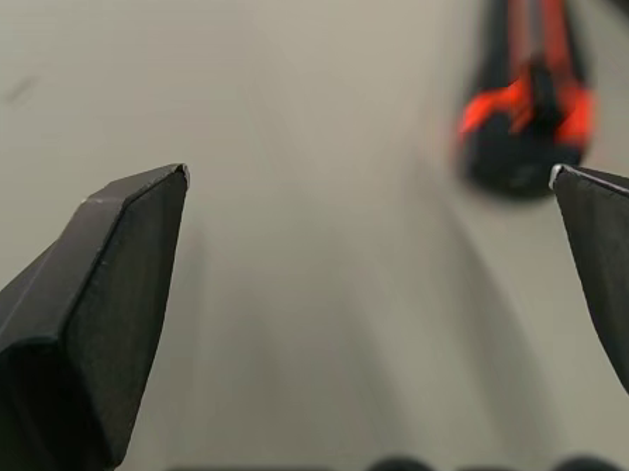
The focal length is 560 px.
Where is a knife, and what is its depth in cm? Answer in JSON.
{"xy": [524, 72], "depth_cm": 16.4}
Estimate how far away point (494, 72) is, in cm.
17.0
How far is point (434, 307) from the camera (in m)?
0.129
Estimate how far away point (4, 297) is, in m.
0.062
